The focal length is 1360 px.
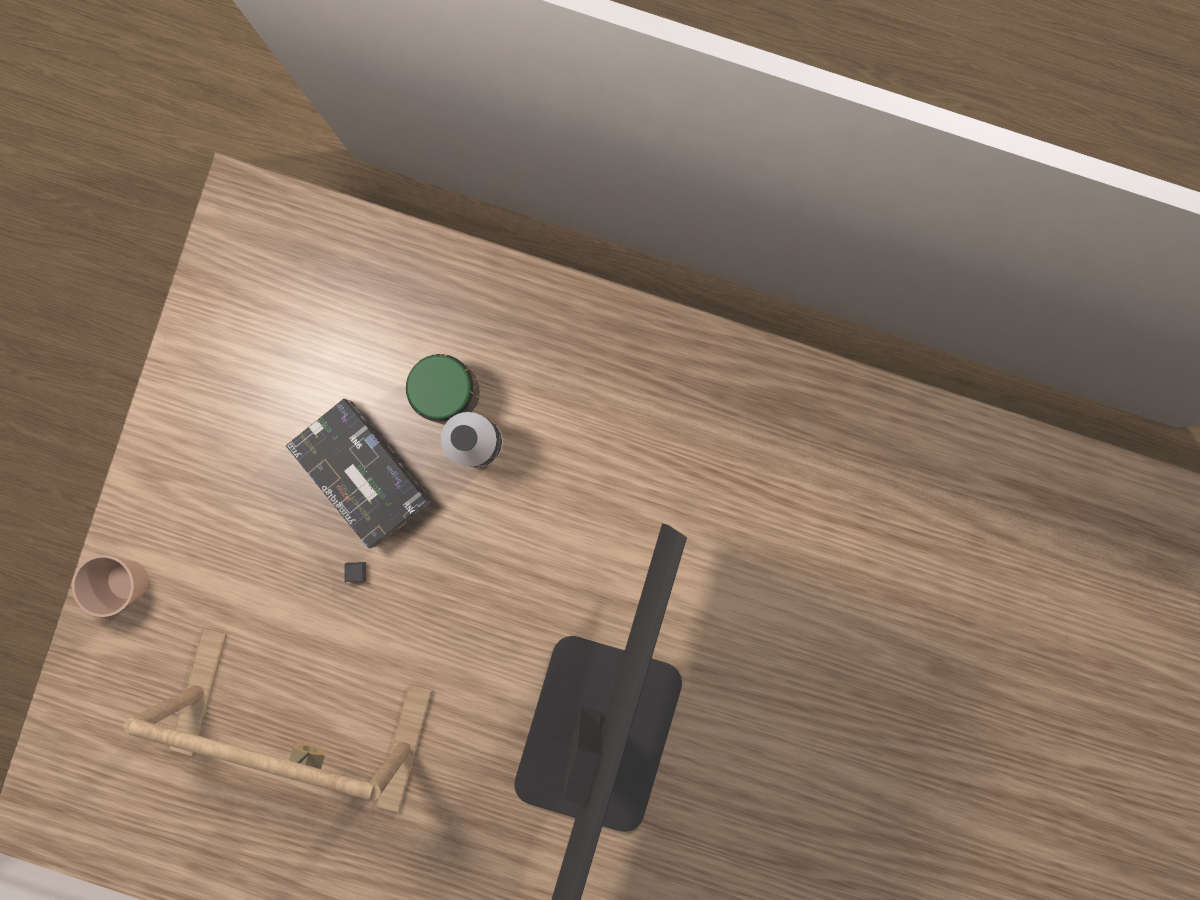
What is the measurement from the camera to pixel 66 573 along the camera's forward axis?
2475 mm

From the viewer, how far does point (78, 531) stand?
2.477 m

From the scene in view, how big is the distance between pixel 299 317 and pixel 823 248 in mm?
753

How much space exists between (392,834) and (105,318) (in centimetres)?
123.4

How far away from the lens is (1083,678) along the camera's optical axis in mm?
1728

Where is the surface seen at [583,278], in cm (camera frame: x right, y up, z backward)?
(-2.1, 22.0, -174.0)

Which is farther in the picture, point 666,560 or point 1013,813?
point 1013,813

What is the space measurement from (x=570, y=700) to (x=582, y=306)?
1.647ft

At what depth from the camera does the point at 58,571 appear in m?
2.475

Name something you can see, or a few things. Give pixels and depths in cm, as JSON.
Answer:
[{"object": "box", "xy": [359, 473], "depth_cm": 167.5}, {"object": "jar", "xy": [441, 388], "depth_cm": 162.8}]

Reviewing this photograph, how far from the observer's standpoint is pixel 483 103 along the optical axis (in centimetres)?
176.9

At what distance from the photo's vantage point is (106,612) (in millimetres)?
1653

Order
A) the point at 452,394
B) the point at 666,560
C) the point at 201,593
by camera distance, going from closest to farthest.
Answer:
the point at 666,560 < the point at 452,394 < the point at 201,593

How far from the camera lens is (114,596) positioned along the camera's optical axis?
1.723 m

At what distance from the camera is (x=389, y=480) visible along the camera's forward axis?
167.5 centimetres

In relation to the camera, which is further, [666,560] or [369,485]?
[369,485]

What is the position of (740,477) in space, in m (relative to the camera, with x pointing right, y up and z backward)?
(0.180, -0.035, -1.734)

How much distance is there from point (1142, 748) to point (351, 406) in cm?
109.0
